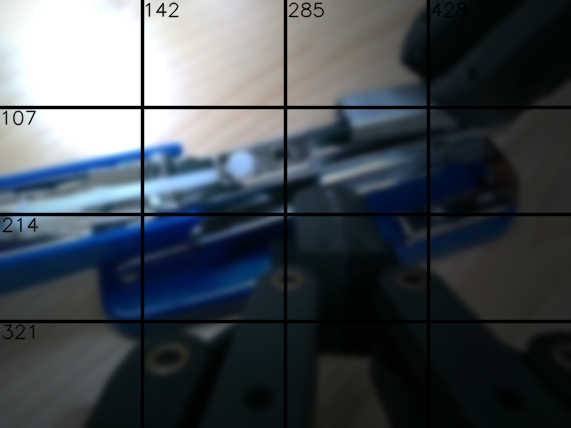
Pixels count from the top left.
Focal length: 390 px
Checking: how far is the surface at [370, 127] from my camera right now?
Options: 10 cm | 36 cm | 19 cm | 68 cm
10 cm
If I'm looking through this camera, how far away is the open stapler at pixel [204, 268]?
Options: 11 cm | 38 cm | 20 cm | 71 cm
11 cm
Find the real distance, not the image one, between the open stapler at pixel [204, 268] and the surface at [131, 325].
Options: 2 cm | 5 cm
2 cm
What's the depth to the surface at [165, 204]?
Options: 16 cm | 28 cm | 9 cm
9 cm
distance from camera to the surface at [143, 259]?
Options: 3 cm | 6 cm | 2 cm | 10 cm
10 cm
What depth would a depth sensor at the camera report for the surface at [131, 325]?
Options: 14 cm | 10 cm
10 cm
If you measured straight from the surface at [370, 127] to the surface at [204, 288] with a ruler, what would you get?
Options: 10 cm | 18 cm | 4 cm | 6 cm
6 cm
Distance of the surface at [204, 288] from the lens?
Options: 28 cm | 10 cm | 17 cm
10 cm
